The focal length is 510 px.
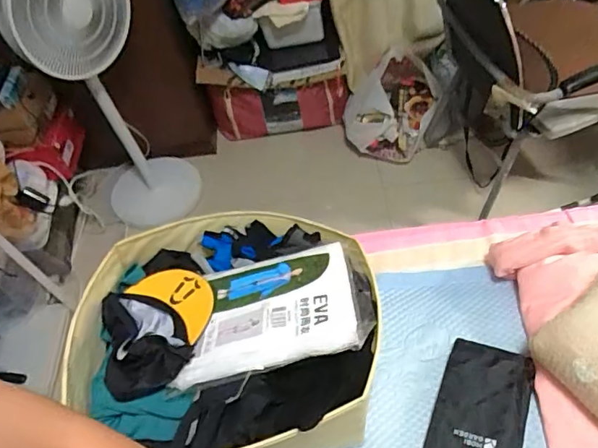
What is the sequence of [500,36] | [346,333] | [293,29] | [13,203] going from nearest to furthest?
1. [346,333]
2. [500,36]
3. [13,203]
4. [293,29]

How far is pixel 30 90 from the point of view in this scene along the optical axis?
1637mm

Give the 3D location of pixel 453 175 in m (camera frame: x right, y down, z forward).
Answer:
(0.584, -0.181, 1.847)

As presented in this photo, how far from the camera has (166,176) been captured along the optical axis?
1901 mm

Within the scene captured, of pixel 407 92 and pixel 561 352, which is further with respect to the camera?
pixel 407 92

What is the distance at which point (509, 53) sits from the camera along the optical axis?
1.316 meters

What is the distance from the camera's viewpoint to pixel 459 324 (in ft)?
2.680

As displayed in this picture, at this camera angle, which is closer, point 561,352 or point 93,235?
point 561,352

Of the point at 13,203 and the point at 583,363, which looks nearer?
the point at 583,363

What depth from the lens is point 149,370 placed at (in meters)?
0.639

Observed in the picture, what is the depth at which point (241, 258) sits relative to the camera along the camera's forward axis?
79.1 centimetres

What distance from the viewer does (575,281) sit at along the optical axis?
76.1cm

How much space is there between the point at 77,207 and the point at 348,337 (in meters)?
1.428

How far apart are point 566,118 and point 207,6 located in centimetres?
107.4

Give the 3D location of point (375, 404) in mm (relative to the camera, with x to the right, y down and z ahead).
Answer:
(119, 279, 761)

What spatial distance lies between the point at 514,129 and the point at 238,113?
100.8cm

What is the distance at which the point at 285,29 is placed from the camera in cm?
173.7

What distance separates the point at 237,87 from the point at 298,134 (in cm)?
34.1

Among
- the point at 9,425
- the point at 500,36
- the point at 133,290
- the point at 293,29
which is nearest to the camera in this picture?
the point at 9,425

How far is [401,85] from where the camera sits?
6.064ft

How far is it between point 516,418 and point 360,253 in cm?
32.4

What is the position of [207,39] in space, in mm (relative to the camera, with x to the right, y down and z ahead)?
(-293, -609, 1765)

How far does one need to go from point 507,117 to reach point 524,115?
0.169 feet
